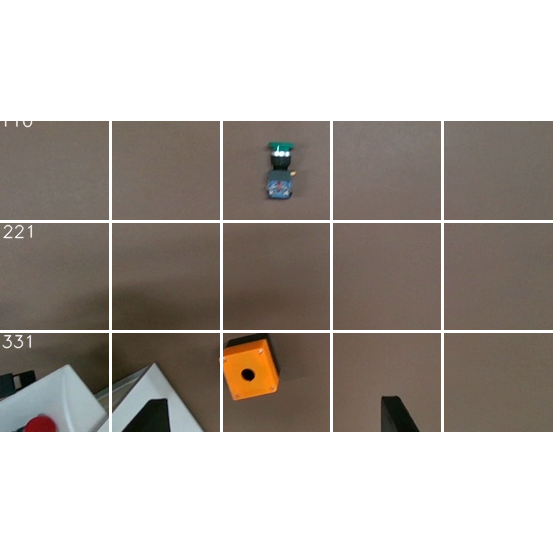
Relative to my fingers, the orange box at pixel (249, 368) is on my left.
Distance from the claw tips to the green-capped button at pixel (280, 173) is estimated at 15.9 in.
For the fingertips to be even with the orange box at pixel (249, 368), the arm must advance 15.3 in.
